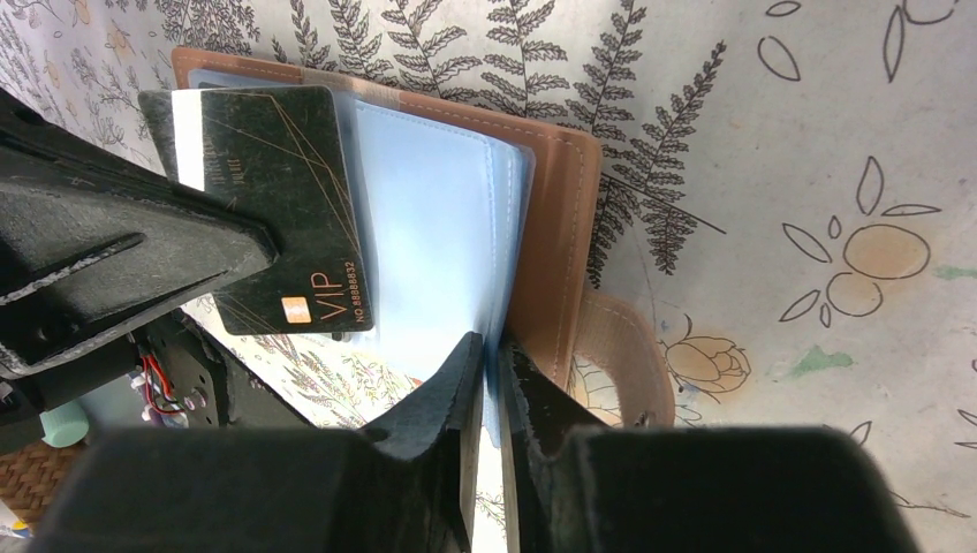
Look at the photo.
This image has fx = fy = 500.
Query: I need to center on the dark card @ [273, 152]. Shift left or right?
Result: Left
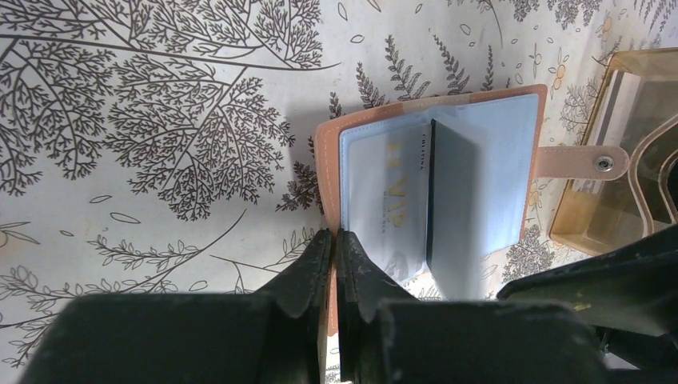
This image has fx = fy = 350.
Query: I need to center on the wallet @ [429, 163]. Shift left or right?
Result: Right
